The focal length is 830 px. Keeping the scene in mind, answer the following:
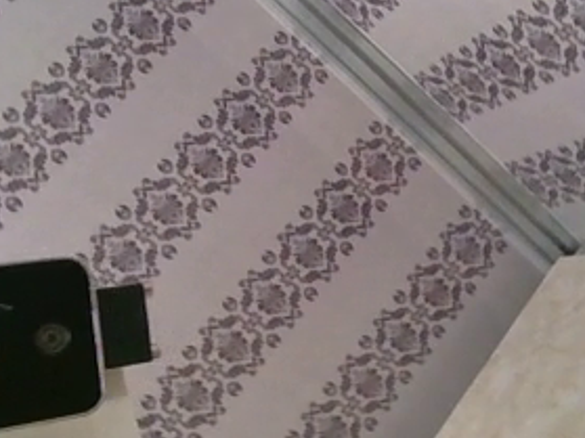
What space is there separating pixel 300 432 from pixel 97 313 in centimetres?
62.6

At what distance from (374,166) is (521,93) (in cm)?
18.1

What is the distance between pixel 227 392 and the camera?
2.615ft

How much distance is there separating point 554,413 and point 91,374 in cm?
53.3

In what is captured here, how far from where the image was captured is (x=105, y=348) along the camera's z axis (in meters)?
0.220

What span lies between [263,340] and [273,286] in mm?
54

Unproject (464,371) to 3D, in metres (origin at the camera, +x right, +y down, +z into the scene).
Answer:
(0.179, 0.159, 0.853)

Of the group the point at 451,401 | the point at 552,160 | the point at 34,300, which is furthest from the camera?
the point at 451,401

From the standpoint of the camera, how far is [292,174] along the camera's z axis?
835 millimetres

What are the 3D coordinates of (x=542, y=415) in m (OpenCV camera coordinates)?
(0.206, 0.163, 0.676)

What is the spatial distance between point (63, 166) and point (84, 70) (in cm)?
9.5

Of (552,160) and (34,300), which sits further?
(552,160)

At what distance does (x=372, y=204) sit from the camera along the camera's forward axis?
85.7cm

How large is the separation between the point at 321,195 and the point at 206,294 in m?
0.154

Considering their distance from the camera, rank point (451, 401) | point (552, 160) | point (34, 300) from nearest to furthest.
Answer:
point (34, 300)
point (552, 160)
point (451, 401)

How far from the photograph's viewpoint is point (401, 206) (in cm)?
86.6

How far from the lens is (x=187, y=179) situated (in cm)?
80.5

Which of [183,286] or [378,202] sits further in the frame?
[378,202]

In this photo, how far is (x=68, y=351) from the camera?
0.213 meters

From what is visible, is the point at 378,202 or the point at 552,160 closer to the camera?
the point at 552,160

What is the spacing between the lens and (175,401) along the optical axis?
782mm

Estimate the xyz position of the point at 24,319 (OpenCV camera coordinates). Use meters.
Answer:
(-0.068, 0.026, 0.211)

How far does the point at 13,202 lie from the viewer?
2.484 ft
